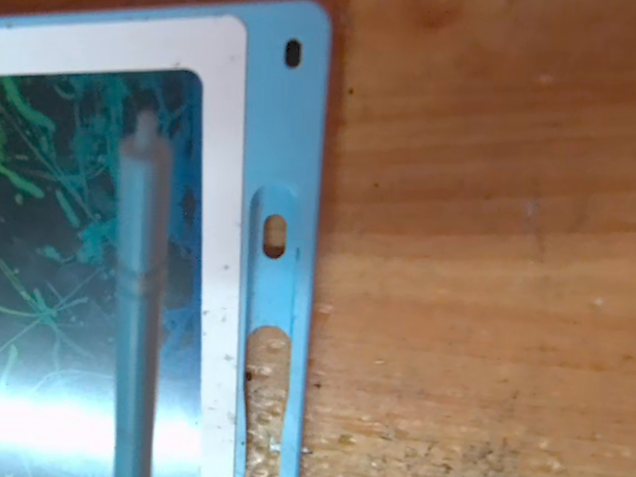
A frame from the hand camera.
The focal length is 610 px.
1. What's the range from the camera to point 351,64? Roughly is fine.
13 centimetres
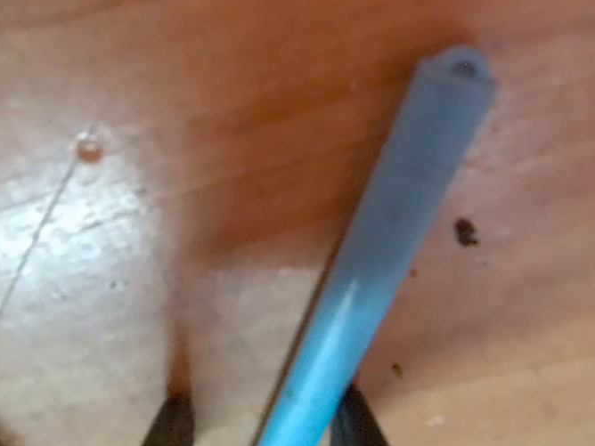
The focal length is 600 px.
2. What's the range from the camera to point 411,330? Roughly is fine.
9 centimetres
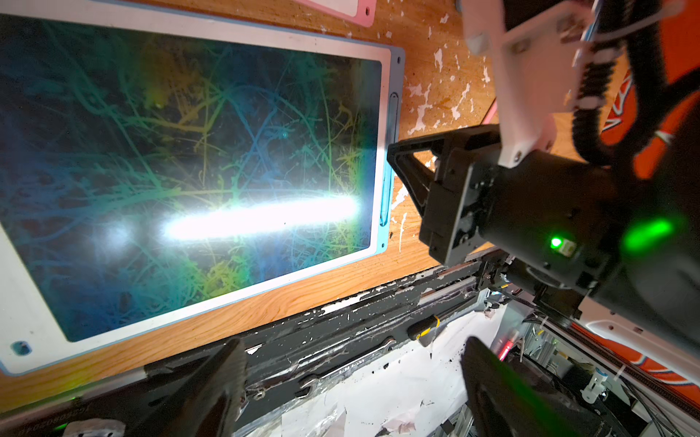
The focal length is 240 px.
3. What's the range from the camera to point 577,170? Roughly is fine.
13 centimetres
